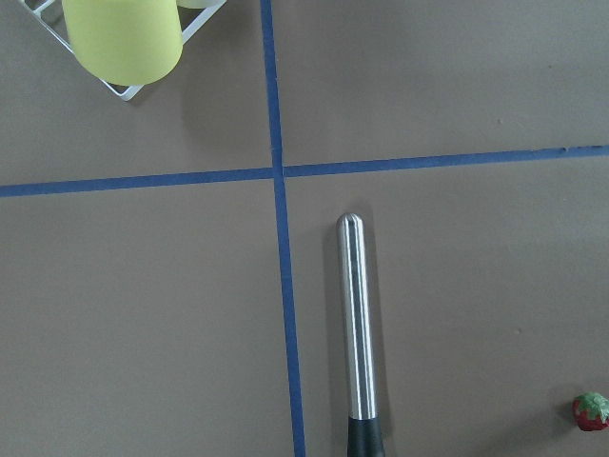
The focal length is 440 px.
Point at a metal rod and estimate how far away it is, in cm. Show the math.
Location: (349, 226)
Endpoints: (349, 213), (363, 419)
Size in pixels = √((363 - 349)² + (419 - 213)²) = 206 px
Actual size ≈ 17.3 cm
Distance = focal length × actual size / size in pixels = 440 × 17.3 / 206 = 37.0 cm
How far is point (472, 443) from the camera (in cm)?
39.4
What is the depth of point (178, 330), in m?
0.384
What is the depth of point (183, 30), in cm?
38.5
